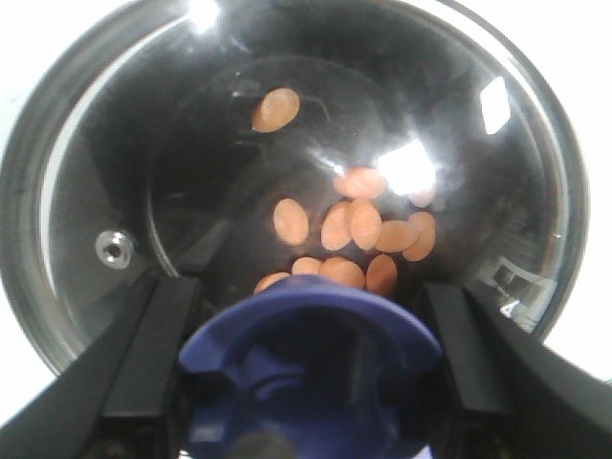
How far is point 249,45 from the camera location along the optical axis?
8.47 inches

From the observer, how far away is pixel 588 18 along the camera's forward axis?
0.237 metres

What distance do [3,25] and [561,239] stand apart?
27.4cm

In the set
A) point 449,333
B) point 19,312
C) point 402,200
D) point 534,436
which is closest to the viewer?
point 534,436

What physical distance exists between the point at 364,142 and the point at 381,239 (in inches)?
1.96

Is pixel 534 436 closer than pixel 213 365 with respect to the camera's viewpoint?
Yes

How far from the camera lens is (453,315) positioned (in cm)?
10.0

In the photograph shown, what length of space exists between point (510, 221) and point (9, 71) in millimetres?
243

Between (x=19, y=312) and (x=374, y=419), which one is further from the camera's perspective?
(x=19, y=312)

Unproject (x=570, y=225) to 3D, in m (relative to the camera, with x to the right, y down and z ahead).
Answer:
(0.121, 0.008, 0.217)

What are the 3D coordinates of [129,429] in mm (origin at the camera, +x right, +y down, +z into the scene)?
(-29, 36, 78)

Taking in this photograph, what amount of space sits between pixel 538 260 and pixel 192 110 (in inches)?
7.03

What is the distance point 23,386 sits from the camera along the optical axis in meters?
0.254

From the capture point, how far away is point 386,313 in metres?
0.088

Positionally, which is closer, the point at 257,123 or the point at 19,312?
the point at 19,312

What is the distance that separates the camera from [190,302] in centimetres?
10.0

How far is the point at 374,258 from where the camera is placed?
0.796 ft

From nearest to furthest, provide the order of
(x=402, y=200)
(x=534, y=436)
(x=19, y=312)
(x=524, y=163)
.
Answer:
1. (x=534, y=436)
2. (x=19, y=312)
3. (x=524, y=163)
4. (x=402, y=200)

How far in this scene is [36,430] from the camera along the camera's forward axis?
6.7 centimetres

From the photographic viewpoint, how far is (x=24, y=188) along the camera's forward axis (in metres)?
0.186

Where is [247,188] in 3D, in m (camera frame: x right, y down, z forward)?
(-0.030, -0.010, 0.235)

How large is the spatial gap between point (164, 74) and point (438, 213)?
0.147 m
